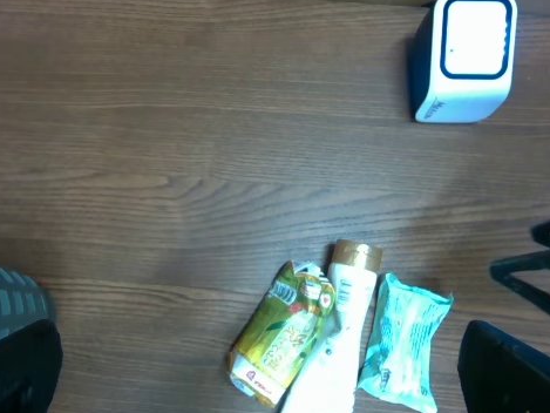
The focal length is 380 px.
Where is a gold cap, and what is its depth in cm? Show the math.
Position in the image: (354, 254)
Endpoints: (334, 249), (380, 260)
Span in pixels = √((380 − 334)² + (260 − 249)²) = 47 px
Physical span ≈ 4.7 cm
Distance = focal length × physical span / span in pixels = 380 × 4.7 / 47 = 38.0 cm
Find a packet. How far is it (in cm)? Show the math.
Position in the image: (271, 349)
Endpoints: (245, 393), (319, 270)
Span in pixels = √((319 − 245)² + (393 − 270)²) = 144 px
Physical span ≈ 13.7 cm
Distance = focal length × physical span / span in pixels = 380 × 13.7 / 144 = 36.2 cm
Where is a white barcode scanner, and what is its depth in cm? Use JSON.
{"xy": [461, 49], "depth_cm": 39.9}
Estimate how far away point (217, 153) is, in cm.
44.8
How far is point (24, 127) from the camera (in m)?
0.451
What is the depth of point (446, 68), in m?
0.400
